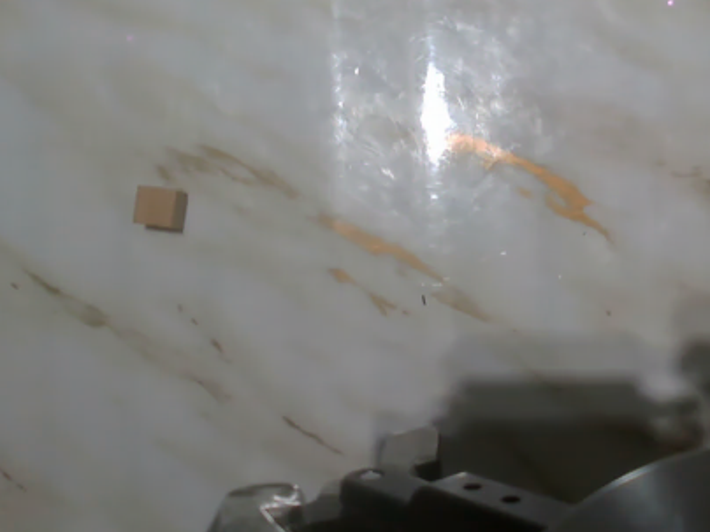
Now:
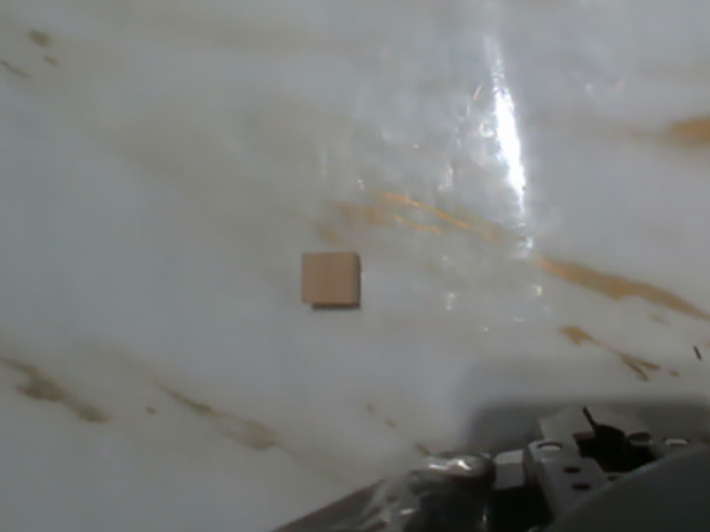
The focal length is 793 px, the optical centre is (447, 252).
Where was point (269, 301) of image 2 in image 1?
[115, 217]
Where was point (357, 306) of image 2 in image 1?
[180, 231]
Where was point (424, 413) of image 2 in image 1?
[220, 317]
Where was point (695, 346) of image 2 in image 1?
[423, 295]
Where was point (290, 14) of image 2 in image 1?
[161, 3]
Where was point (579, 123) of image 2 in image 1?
[365, 121]
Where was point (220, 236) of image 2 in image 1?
[84, 162]
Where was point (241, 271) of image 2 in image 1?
[97, 191]
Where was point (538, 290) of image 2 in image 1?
[318, 240]
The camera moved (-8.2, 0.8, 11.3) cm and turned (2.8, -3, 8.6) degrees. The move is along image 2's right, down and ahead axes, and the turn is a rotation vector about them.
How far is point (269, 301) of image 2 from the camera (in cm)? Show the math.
Same point in image 1: (115, 217)
Lens distortion: small
With the camera's turn undone = (115, 217) rotated by (-2.8, 3, -8.6) degrees = (164, 302)
Disparity in x = 164 - 269 = -105 px
Pixels from centre = 164 - 447 = -283 px
Depth = (focal length · move right - pixels from centre · move ahead) / disparity = (793 · (-8.2) - (-283) · 11.3) / (-105) = (-6502.6 - (-3197.9)) / (-105) = -3304.7 / (-105) = 31.5 cm
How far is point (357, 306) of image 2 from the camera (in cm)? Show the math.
Same point in image 1: (180, 231)
Lens distortion: small
With the camera's turn undone = (180, 231) rotated by (-2.8, 3, -8.6) degrees = (228, 306)
Disparity in x = 228 - 357 = -129 px
Pixels from centre = 228 - 447 = -219 px
Depth = (focal length · move right - pixels from centre · move ahead) / disparity = (793 · (-8.2) - (-219) · 11.3) / (-129) = (-6502.6 - (-2474.7)) / (-129) = -4027.9 / (-129) = 31.2 cm
